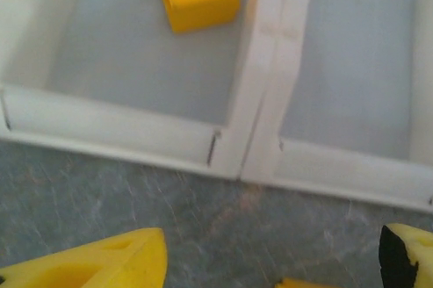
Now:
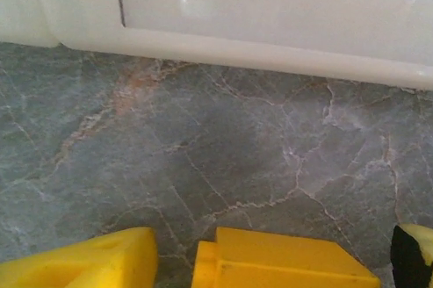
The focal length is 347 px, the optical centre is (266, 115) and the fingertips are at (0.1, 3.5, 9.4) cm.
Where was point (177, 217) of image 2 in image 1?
[268, 266]
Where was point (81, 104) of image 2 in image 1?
[223, 201]
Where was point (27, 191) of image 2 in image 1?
[193, 247]
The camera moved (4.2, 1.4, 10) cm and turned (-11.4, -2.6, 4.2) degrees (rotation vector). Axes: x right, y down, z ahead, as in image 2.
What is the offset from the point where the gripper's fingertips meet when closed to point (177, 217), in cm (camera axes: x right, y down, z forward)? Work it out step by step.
Match in image 1: (268, 266)
Lens distortion: small
Without the rotation = (268, 266) rotated by (11.4, 2.6, -4.2) degrees = (291, 189)
Parallax in x = 291 - 177 = 114 px
Pixels from centre = 291 - 266 = 25 px
Depth = (focal length · move right - pixels from centre · move ahead) / parallax = (347 · 4.2 - 25 · 10) / 114 = (1457.4 - 250) / 114 = 1207.4 / 114 = 10.6 cm
Right of the camera = (x - centre x) · depth / focal length = (177 - 266) · 10.6 / 347 = -2.7 cm
Down from the camera = (y - centre y) · depth / focal length = (217 - 115) · 10.6 / 347 = 3.1 cm
Offset = (right, down, depth) - fingertips = (-2.7, 3.1, 10.6) - (0.1, 3.5, 9.4) = (-2.8, -0.4, 1.2) cm
Would closing now pinch that exact spot? maybe
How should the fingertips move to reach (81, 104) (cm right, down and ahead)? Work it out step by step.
Match in image 1: (223, 201)
Lens distortion: small
Without the rotation = (223, 201) rotated by (11.4, 2.6, -4.2) degrees = (244, 132)
Parallax in x = 244 - 81 = 163 px
Pixels from centre = 244 - 266 = -22 px
Depth = (focal length · move right - pixels from centre · move ahead) / parallax = (347 · 4.2 - (-22) · 10) / 163 = (1457.4 - (-220)) / 163 = 1677.4 / 163 = 10.3 cm
Right of the camera = (x - centre x) · depth / focal length = (81 - 266) · 10.3 / 347 = -5.5 cm
Down from the camera = (y - centre y) · depth / focal length = (104 - 115) · 10.3 / 347 = -0.3 cm
Offset = (right, down, depth) - fingertips = (-5.5, -0.3, 10.3) - (0.1, 3.5, 9.4) = (-5.6, -3.8, 0.9) cm
Would closing now pinch that exact spot? no
